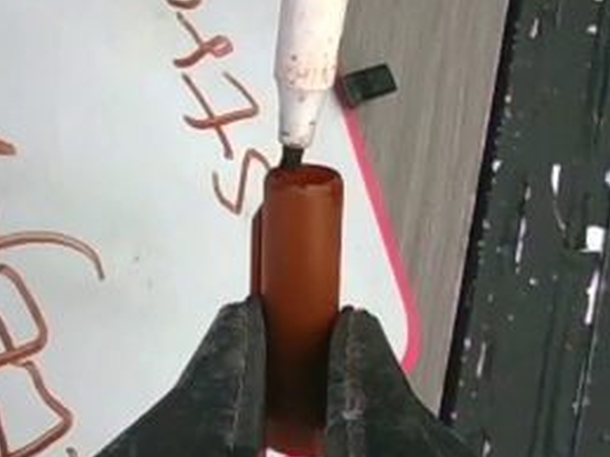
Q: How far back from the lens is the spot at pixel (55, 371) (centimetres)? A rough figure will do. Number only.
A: 27
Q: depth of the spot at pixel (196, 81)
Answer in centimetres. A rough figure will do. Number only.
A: 35
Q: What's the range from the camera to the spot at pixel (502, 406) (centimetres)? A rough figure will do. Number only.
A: 47
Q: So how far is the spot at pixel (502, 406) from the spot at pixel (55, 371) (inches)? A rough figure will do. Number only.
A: 10
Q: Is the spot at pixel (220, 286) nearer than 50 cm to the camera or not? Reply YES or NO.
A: YES
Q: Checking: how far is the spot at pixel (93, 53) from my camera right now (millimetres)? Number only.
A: 310
